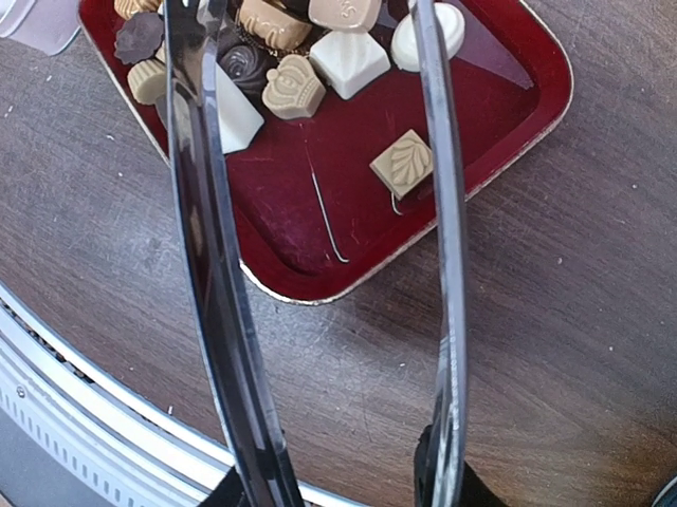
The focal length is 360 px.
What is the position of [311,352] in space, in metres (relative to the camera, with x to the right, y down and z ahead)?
(-0.015, 0.048, 0.165)

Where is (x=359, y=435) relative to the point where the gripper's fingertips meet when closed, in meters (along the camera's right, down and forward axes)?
(0.006, 0.040, 0.076)

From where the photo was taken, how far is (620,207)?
142mm

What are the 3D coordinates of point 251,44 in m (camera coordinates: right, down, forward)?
(-0.040, -0.090, 0.135)

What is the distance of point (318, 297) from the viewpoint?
0.473ft

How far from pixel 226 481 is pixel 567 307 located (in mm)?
161

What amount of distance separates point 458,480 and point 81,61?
26.9 centimetres

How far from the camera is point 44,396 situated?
18.8 cm

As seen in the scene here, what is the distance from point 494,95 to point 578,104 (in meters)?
0.046

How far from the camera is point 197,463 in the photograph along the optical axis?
0.592ft

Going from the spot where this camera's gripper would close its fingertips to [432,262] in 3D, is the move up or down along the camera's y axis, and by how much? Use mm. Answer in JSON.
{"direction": "up", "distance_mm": 49}

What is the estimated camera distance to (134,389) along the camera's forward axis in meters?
0.179

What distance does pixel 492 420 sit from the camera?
0.525 feet

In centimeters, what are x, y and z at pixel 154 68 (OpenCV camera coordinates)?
(-8.8, -8.5, 13.6)

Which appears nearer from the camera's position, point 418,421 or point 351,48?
point 351,48

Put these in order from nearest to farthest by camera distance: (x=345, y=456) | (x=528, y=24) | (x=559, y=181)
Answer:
(x=528, y=24) → (x=559, y=181) → (x=345, y=456)

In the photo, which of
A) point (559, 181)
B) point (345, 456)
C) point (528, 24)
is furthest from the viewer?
point (345, 456)

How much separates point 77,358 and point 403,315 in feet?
0.677

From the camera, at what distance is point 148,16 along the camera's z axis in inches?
5.28

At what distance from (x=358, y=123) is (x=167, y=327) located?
5.52 inches

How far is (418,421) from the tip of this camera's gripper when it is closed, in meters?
0.086

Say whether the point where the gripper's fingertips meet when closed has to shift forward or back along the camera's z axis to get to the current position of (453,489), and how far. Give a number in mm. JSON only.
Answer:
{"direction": "back", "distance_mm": 33}

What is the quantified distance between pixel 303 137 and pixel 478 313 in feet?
0.367

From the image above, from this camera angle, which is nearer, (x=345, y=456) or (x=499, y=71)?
(x=499, y=71)

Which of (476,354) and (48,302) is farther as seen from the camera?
(48,302)

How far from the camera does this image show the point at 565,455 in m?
0.158

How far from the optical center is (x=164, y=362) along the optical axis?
174 mm
